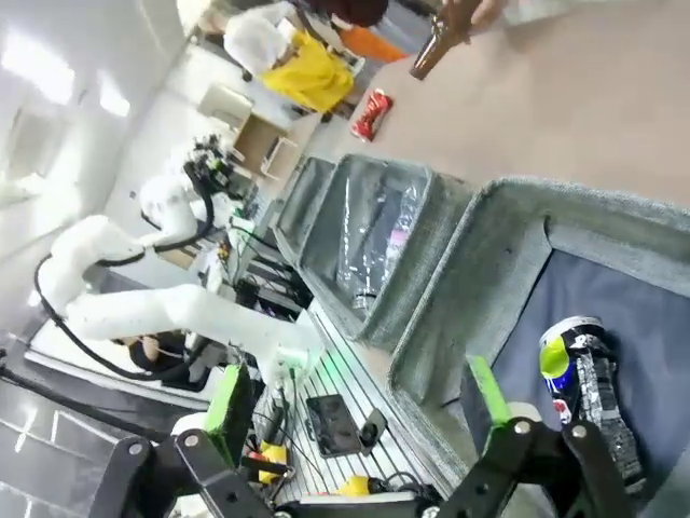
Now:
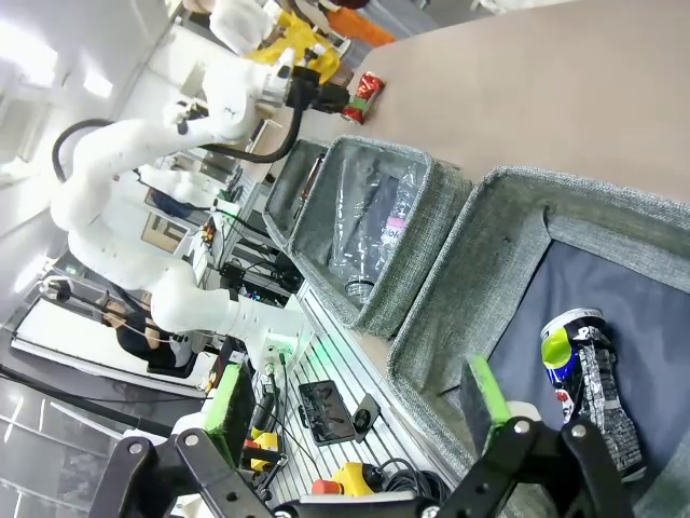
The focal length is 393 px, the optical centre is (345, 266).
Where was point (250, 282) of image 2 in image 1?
[265, 298]
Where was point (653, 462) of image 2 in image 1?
[654, 473]
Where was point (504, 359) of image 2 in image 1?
[504, 370]
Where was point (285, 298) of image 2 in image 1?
[297, 313]
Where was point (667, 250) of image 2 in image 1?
[668, 256]
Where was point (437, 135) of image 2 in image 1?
[442, 149]
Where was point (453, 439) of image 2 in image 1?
[449, 450]
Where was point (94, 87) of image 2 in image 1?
[111, 106]
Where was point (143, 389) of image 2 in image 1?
[157, 403]
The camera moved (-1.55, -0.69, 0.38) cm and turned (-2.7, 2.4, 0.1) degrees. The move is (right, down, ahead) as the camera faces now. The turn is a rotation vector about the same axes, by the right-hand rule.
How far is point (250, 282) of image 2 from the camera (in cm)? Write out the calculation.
Same point in image 1: (265, 298)
Lens distortion: small
Corrected for the turn = (265, 298) rotated by (2.7, -2.4, -0.1) degrees = (248, 280)
Parallax in x = 248 - 250 = -2 px, too small to triangulate
Depth: about 250.8 cm
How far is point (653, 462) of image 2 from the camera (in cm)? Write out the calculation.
Same point in image 1: (654, 473)
Lens distortion: too large to triangulate
Depth: about 18.1 cm
